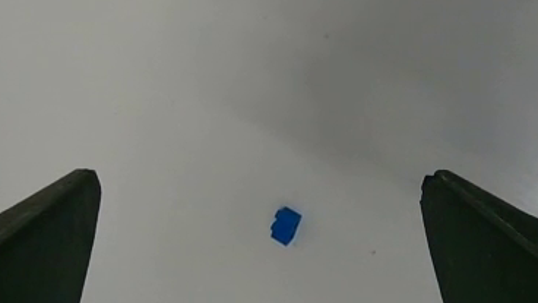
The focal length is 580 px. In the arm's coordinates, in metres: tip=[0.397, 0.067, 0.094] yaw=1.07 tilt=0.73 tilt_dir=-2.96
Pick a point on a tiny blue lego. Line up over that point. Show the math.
Tiny blue lego: at (285, 223)
Going straight down, the gripper lands at: (389, 79)
Gap right in the picture ≈ -0.046 m
Gap up in the picture ≈ -0.079 m
Picture right, in the arm's axes = (cos(yaw), sin(yaw)) = (cos(1.07), sin(1.07)) = (0.480, 0.877)
Picture up, in the arm's axes = (-sin(yaw), cos(yaw)) = (-0.877, 0.480)
Move = gap right · picture right + gap up · picture up = -0.046 · (0.480, 0.877) + (-0.079) · (-0.877, 0.480) = (0.047, -0.078) m
Target = tip + move = (0.397, 0.067) + (0.047, -0.078) = (0.444, -0.011) m
Length of the move = √(0.047² + (-0.078)²) = 0.091 m
Lined up to begin with (within 0.02 m)? 0.091 ≥ 0.02, so no
